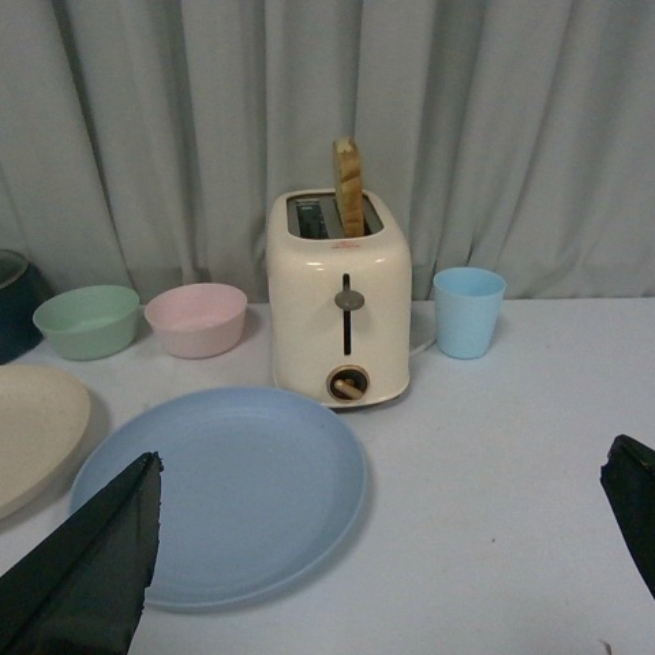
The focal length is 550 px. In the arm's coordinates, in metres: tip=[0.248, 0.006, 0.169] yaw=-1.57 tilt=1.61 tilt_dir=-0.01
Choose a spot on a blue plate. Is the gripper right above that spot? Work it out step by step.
Blue plate: at (264, 470)
Spot straight below the gripper: below the picture
Error right in the picture ≈ -0.060 m
Error up in the picture ≈ 0.273 m
Picture right, in the arm's axes = (cos(yaw), sin(yaw)) = (cos(-1.57), sin(-1.57)) = (0.001, -1.000)
Picture up, in the arm's axes = (-sin(yaw), cos(yaw)) = (1.000, 0.001)
Move = error right * picture right + error up * picture up = -0.060 * (0.001, -1.000) + 0.273 * (1.000, 0.001) = (0.273, 0.060) m
New position = tip + move = (0.248, 0.006) + (0.273, 0.060) = (0.521, 0.066) m
Distance to move = sqrt(0.273^2 + 0.060^2) = 0.280 m
Lined up (within 0.02 m)? 0.280 >= 0.02, so no
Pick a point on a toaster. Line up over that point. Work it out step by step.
Toaster: at (339, 289)
Spot straight below the gripper: below the picture
Error right in the picture ≈ 0.007 m
Error up in the picture ≈ 0.341 m
Picture right, in the arm's axes = (cos(yaw), sin(yaw)) = (cos(-1.57), sin(-1.57)) = (0.001, -1.000)
Picture up, in the arm's axes = (-sin(yaw), cos(yaw)) = (1.000, 0.001)
Move = error right * picture right + error up * picture up = 0.007 * (0.001, -1.000) + 0.341 * (1.000, 0.001) = (0.341, -0.007) m
New position = tip + move = (0.248, 0.006) + (0.341, -0.007) = (0.589, -0.001) m
Distance to move = sqrt(0.341^2 + (-0.007)^2) = 0.341 m
Lined up to begin with (within 0.02 m)? 0.341 >= 0.02, so no
